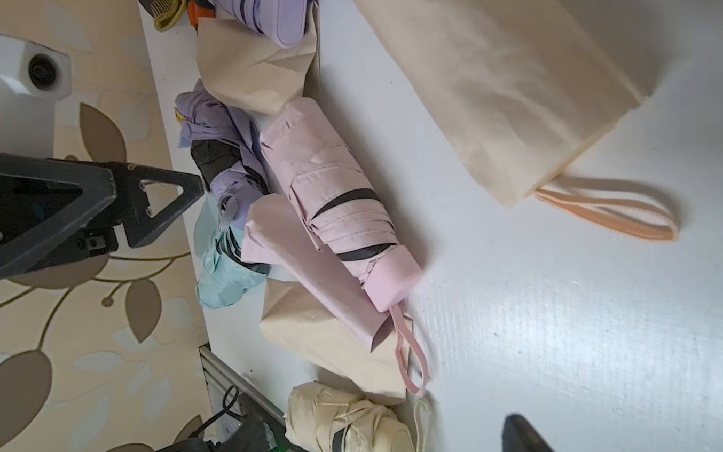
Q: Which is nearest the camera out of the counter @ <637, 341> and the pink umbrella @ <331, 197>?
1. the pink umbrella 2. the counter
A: 2
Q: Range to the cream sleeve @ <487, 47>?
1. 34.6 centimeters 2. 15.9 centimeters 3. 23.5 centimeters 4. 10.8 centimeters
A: 2
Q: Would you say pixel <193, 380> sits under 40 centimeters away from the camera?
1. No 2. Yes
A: 1
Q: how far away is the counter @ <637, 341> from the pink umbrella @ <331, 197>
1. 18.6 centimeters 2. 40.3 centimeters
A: 1
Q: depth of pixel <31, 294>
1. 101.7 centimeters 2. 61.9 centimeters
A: 2
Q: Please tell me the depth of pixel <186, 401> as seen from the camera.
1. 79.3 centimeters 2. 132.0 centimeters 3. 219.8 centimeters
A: 1
